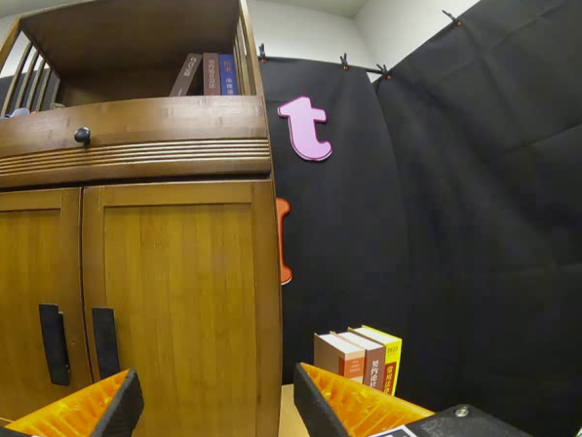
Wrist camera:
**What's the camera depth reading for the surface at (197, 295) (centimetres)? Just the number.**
41.0

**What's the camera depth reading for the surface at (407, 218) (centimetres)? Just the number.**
115.6

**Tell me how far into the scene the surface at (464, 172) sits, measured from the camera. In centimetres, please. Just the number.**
97.7

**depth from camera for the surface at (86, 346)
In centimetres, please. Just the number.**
34.9

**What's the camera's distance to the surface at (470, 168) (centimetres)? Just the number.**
95.7

